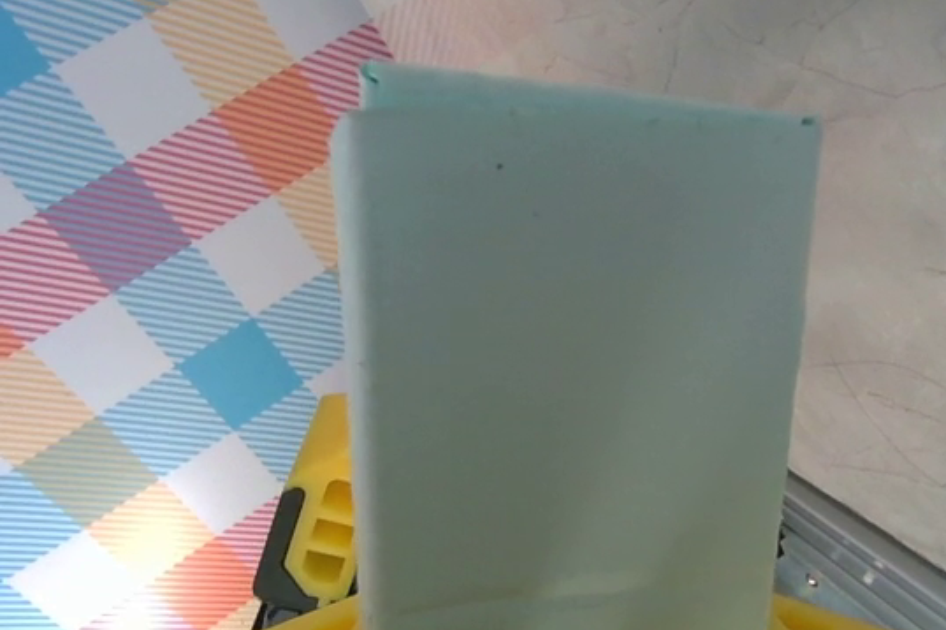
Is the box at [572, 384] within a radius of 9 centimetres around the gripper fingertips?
Yes.
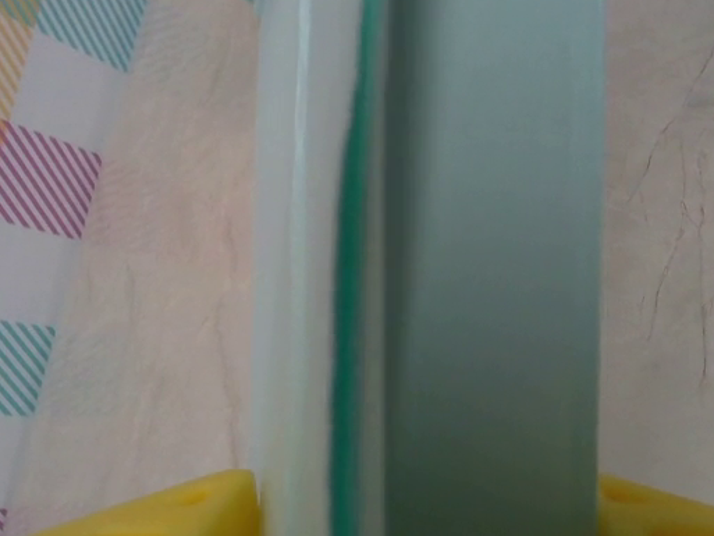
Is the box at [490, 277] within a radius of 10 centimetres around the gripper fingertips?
Yes.
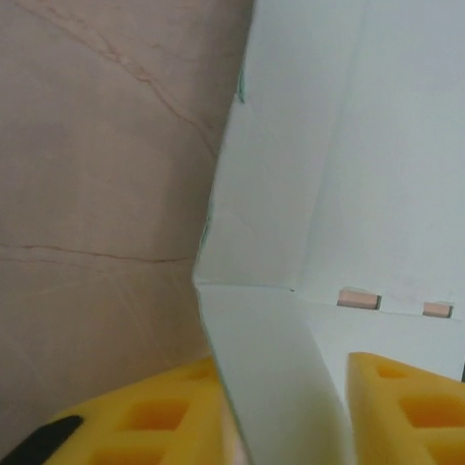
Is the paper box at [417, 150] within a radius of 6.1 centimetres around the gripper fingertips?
No.
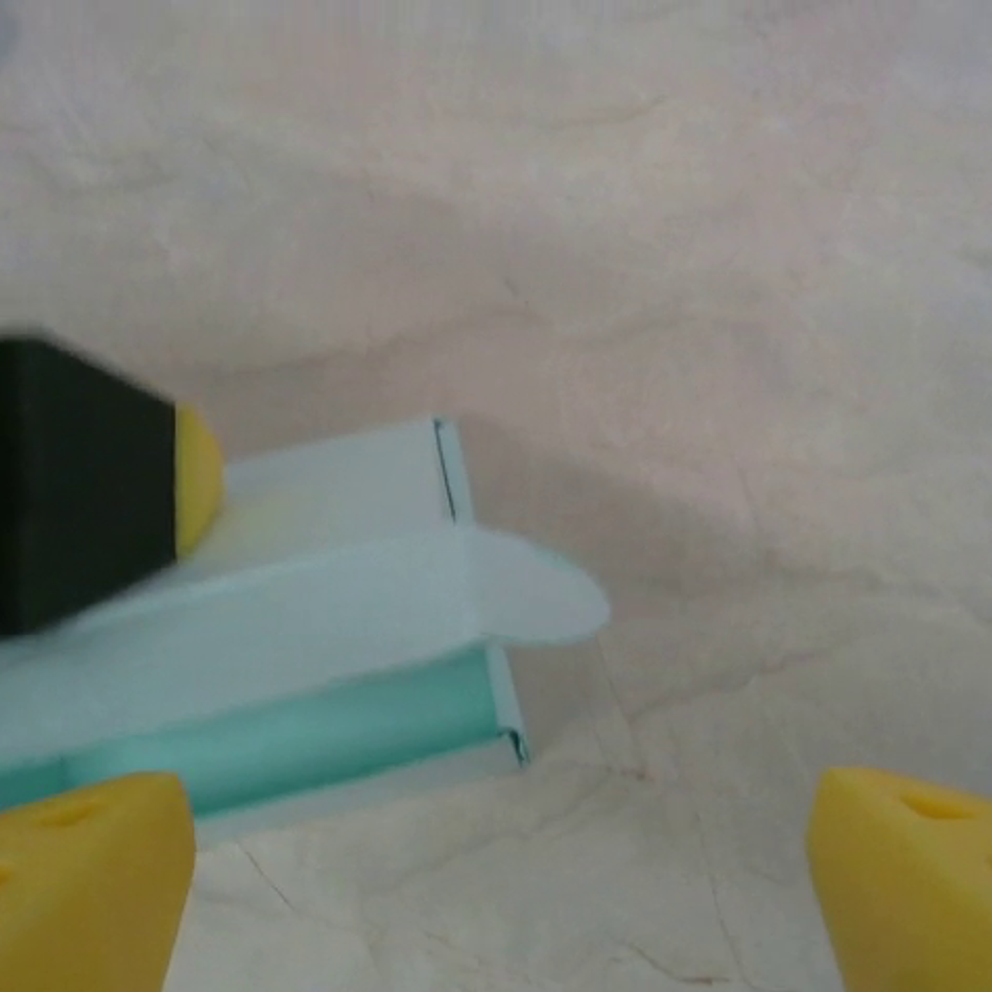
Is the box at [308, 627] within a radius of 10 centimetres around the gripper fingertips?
Yes.
